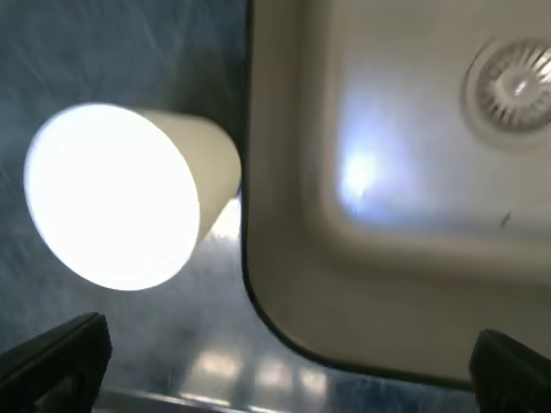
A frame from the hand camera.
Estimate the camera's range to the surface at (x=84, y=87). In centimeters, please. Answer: The camera is 23.6 centimeters from the surface at (x=84, y=87).
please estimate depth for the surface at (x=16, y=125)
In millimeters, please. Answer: The surface at (x=16, y=125) sits about 253 millimeters away.
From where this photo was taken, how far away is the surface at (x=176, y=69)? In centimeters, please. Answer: It's 22.1 centimeters away.
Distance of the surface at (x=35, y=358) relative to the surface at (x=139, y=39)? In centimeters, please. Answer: It's about 19.7 centimeters.
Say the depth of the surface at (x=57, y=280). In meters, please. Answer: Approximately 0.280 meters.
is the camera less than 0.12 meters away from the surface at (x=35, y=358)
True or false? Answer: True
